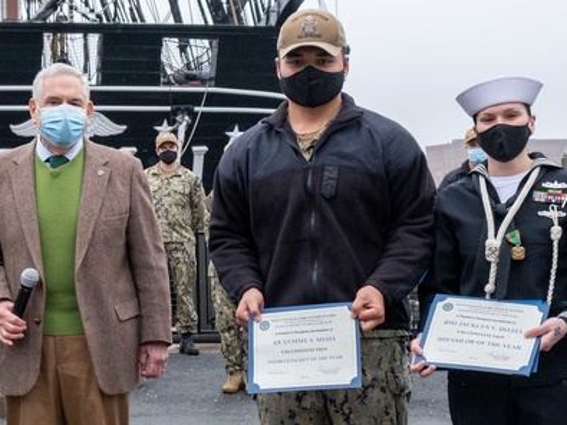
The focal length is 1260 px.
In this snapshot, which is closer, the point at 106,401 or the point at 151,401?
the point at 106,401

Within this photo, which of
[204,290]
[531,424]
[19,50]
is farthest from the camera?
[19,50]

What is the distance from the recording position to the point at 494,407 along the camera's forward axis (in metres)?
4.29

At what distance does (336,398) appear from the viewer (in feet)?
14.4

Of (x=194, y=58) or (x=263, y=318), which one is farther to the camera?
(x=194, y=58)

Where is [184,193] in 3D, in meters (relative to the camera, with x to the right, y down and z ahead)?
(-0.94, -0.18, 11.98)

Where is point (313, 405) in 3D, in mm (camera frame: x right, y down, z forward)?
(106, 681, 4435)

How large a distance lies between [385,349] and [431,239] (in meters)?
0.42

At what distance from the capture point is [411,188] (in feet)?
14.5

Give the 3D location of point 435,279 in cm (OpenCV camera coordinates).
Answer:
(53, 24, 446)

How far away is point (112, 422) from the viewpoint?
482cm

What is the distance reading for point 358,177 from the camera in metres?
4.39

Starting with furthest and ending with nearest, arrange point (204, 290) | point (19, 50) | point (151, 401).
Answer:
point (19, 50)
point (204, 290)
point (151, 401)

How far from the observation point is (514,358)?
4.10m

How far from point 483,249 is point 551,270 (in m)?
0.24

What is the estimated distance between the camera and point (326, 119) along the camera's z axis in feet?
15.0

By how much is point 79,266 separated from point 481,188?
153cm

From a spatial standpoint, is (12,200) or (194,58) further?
(194,58)

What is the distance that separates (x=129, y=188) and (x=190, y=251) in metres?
7.26

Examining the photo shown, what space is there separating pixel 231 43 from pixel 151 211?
1635cm

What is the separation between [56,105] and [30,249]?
1.85 ft

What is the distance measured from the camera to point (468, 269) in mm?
4347

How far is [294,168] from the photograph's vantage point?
4448 mm
